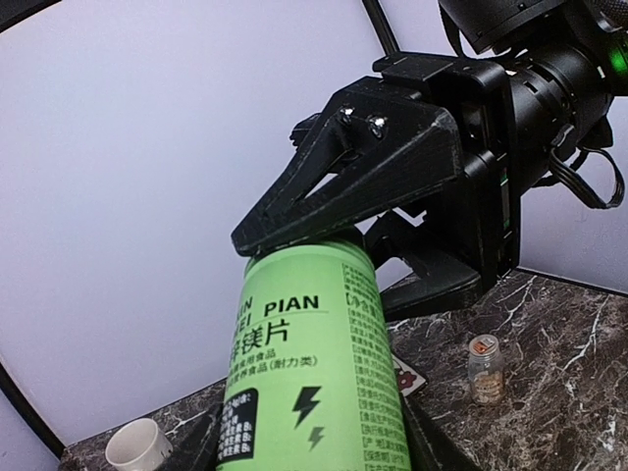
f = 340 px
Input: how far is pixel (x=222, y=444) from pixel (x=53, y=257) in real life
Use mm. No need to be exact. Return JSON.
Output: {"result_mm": 707}
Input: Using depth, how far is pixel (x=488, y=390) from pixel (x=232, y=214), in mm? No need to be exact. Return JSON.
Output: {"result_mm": 563}
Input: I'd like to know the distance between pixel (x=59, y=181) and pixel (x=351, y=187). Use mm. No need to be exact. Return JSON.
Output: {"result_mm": 695}
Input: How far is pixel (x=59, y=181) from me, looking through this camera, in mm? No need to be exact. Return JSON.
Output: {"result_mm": 552}
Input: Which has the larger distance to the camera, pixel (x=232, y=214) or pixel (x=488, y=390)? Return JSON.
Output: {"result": "pixel (x=232, y=214)"}
